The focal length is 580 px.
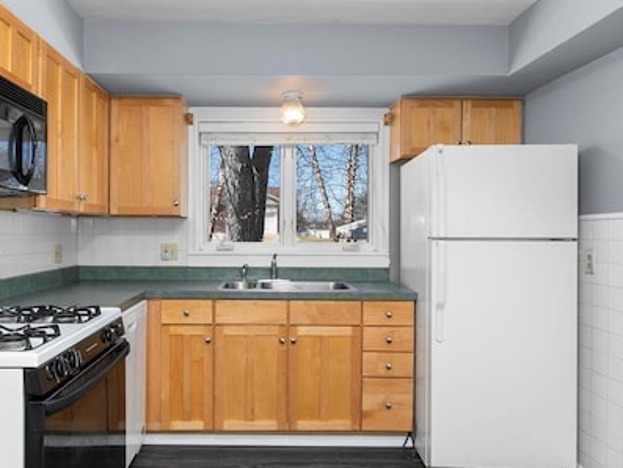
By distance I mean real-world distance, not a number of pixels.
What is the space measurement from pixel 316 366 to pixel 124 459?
46.4 inches

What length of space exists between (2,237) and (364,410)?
2083 mm

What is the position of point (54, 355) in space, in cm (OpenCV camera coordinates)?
(-73, 34, 159)

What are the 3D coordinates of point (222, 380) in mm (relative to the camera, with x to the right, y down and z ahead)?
(-500, 813, 3198)

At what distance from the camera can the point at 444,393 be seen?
2.92 metres

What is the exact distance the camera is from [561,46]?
8.84ft

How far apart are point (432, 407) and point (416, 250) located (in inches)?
32.5

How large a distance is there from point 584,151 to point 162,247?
8.27ft

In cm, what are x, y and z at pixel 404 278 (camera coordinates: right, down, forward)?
(56, 27, 361)

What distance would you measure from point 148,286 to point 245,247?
72 centimetres

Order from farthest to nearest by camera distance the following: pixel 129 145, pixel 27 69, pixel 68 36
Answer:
pixel 129 145 > pixel 68 36 > pixel 27 69

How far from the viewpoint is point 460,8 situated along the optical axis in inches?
116

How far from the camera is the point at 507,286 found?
2.90 metres

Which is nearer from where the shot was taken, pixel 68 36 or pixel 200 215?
pixel 68 36

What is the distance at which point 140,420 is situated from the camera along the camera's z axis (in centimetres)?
302

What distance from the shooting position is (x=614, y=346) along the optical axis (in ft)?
8.94

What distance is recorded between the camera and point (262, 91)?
3460 mm

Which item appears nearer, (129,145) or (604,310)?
(604,310)

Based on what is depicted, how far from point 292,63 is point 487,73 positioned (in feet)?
3.40

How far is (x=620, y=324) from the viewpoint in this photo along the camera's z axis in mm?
2681

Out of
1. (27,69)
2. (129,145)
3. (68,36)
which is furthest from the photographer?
(129,145)

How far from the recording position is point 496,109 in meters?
3.61

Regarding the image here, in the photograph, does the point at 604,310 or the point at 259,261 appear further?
the point at 259,261
